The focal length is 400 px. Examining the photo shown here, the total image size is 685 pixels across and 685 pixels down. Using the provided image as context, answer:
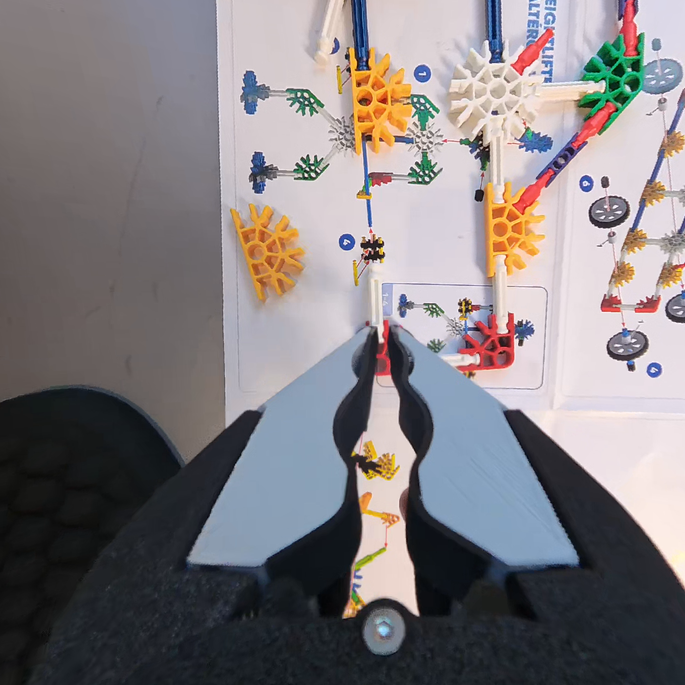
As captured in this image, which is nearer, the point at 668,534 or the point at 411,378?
the point at 411,378

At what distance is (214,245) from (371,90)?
8.9 cm

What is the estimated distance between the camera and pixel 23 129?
0.601ft

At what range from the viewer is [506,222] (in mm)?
162

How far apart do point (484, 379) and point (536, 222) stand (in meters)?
0.071

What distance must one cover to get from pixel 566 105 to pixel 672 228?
0.070m

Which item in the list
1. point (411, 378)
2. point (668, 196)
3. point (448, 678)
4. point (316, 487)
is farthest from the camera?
point (668, 196)

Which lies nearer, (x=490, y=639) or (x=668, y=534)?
(x=490, y=639)

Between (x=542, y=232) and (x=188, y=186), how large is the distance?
149mm

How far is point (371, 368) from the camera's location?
0.121 m

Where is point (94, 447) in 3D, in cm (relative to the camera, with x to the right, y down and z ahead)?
(-9.5, 4.2, 16.7)

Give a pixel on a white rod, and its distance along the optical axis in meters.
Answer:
[375, 297], 0.171 meters

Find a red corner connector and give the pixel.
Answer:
(382, 359)

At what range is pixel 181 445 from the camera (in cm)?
18.2

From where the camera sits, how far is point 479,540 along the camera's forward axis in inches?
2.44

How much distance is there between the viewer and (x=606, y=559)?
57mm

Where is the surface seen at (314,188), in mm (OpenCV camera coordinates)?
(-10, -63, 175)

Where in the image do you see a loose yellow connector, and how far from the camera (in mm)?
(268, 251), 173 mm

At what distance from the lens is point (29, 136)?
18.3cm

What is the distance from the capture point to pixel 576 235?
6.50 inches
